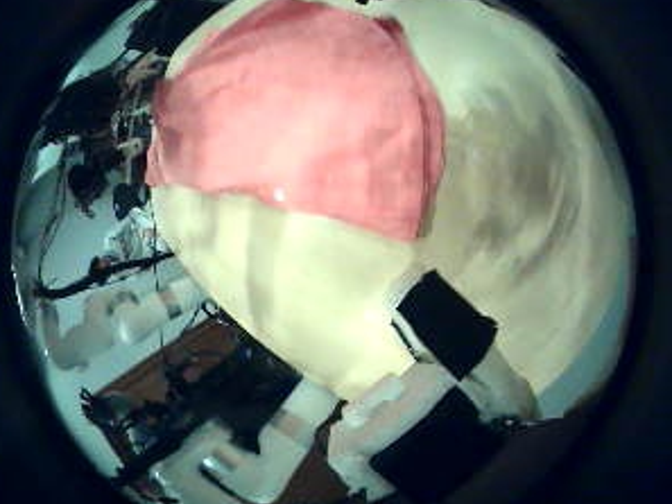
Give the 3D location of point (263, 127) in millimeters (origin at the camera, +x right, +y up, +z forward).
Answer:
(-75, 133, 146)

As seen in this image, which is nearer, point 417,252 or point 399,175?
point 399,175

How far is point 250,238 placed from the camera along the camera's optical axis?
221 mm

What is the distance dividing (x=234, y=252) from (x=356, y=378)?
285 mm

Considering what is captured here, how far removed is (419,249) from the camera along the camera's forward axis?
0.137 meters

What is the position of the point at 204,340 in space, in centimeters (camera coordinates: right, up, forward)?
(-127.7, -88.4, 127.0)

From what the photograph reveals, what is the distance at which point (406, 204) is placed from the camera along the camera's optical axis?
118 millimetres

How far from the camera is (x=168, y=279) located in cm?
154.6

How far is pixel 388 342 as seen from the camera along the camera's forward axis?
18.3 cm

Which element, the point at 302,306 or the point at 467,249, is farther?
the point at 302,306

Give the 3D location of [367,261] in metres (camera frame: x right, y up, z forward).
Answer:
(0.030, -0.009, 0.161)

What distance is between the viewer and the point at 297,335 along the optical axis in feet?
0.826

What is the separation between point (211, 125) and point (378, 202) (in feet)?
0.855

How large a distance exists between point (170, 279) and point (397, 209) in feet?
8.578

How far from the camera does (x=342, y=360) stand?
22.8 centimetres

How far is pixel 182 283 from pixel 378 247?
1.778 ft

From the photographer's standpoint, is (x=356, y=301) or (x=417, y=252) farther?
(x=356, y=301)

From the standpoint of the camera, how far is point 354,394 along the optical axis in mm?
254

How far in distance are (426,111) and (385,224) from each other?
0.093 m

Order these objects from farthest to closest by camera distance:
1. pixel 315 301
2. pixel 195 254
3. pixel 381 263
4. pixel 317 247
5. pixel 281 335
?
pixel 195 254 → pixel 281 335 → pixel 315 301 → pixel 317 247 → pixel 381 263

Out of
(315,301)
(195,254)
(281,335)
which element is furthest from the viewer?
(195,254)

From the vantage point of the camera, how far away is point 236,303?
311 millimetres

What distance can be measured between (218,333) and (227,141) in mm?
1902
